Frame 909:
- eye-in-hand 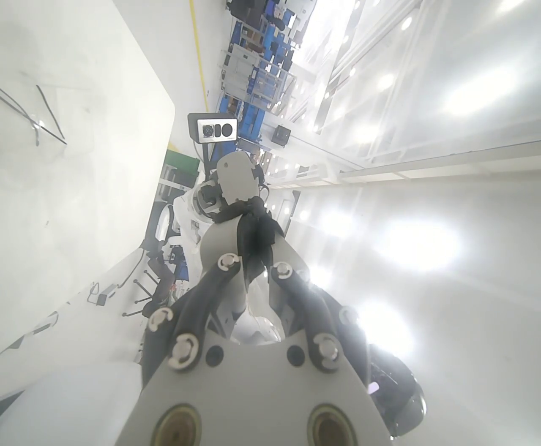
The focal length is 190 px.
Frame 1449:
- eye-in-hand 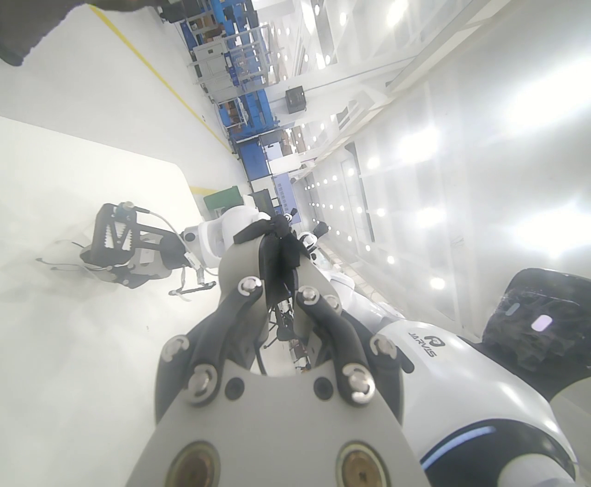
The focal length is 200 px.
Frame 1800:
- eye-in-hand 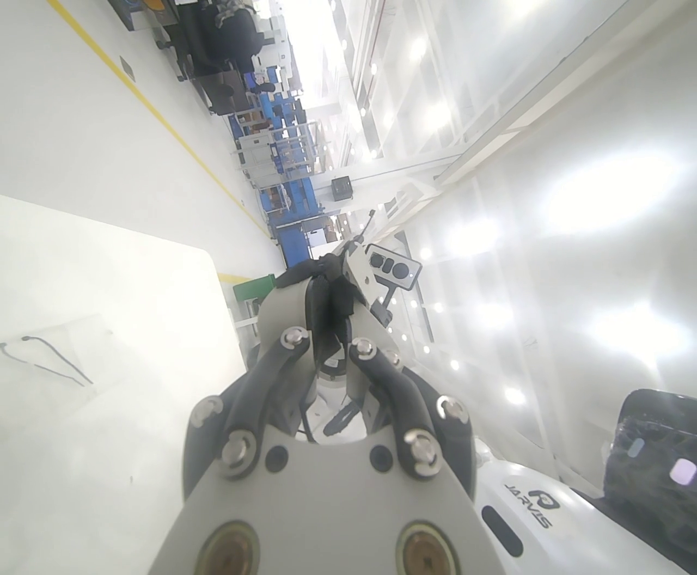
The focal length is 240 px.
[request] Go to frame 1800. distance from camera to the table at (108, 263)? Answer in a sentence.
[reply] The camera is 1.3 ft from the table at (108, 263).
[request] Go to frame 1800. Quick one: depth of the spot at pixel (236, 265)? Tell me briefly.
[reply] Estimated at 10.0 ft.
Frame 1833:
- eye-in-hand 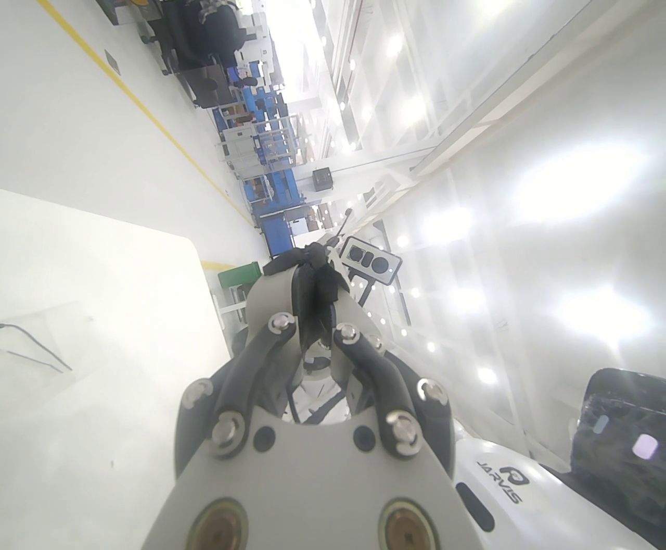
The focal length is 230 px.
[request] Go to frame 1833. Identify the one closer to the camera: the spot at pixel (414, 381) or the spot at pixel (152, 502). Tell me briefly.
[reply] the spot at pixel (414, 381)
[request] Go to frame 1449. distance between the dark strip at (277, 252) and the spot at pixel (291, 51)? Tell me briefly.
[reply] Around 23.5 ft, point to point.
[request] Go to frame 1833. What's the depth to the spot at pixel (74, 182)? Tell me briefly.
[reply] About 3.9 ft.
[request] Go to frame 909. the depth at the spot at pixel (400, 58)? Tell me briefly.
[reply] Around 12.6 ft.
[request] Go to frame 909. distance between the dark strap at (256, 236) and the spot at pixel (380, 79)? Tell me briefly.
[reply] Best guess: 19.2 ft.
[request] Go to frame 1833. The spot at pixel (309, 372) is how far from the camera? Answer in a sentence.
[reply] It's roughly 0.8 ft from the lens.
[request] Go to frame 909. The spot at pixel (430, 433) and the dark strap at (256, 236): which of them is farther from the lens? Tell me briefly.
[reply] The spot at pixel (430, 433).
